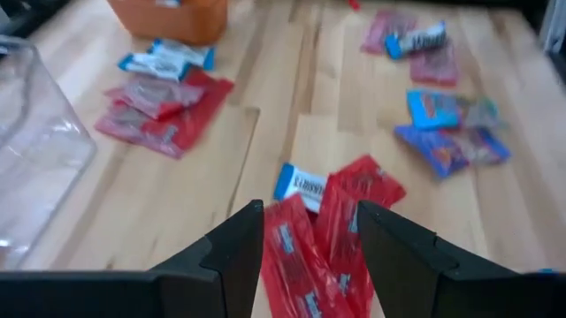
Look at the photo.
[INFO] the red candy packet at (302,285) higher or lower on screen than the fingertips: Lower.
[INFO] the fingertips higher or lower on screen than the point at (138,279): Higher.
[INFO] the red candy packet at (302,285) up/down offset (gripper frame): 10 centimetres down.
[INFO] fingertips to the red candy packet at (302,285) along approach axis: 7 centimetres.
